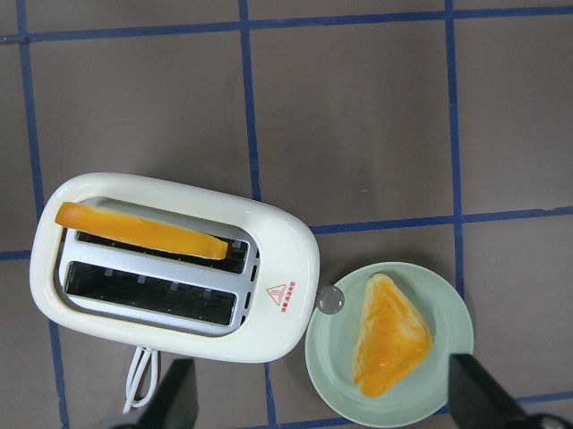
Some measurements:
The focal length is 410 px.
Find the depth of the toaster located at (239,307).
Approximately 12.9 inches
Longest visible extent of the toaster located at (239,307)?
Approximately 8.7 inches
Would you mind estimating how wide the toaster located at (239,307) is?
Approximately 5.2 inches
